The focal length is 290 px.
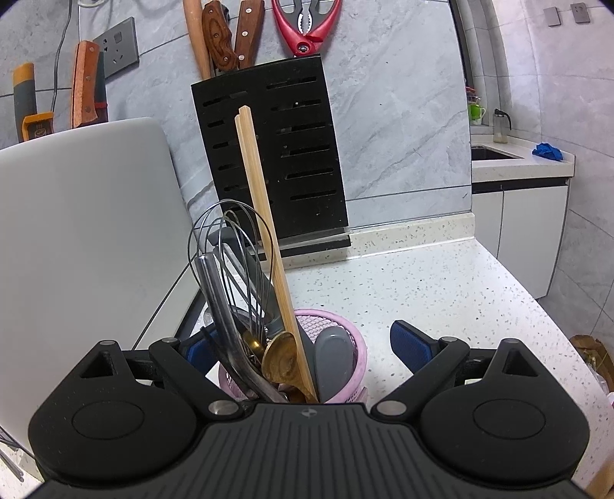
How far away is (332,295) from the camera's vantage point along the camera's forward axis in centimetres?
35.0

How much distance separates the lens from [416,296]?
0.315 metres

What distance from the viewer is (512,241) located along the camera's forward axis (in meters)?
0.942

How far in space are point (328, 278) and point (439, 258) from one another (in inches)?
6.31

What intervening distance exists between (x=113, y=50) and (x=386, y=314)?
20.82 inches

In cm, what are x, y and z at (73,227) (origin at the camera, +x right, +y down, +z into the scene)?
(-18.2, -2.1, 16.6)

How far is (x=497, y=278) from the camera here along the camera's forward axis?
1.007 ft

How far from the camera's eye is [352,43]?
29.1 cm

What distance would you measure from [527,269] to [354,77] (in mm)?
1201

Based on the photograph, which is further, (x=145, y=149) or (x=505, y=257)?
(x=505, y=257)

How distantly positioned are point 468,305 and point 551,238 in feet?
3.718

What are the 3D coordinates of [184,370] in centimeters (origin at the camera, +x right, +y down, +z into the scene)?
(-3.7, 3.4, 7.5)

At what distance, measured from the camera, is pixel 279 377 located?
0.387 feet

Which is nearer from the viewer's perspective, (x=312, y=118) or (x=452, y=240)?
(x=312, y=118)

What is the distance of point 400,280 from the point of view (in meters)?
0.352

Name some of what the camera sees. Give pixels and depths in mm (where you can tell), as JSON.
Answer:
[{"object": "pink mesh utensil cup", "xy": [362, 359]}, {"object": "metal whisk", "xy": [230, 261]}, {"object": "wooden spoon", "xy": [282, 361], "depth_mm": 119}, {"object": "white cutting board", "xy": [77, 238], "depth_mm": 169}, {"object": "black knife block", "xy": [276, 161], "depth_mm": 320}, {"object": "counter", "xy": [441, 299], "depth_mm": 301}]

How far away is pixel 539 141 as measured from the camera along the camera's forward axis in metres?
0.998

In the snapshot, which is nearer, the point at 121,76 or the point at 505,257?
the point at 121,76
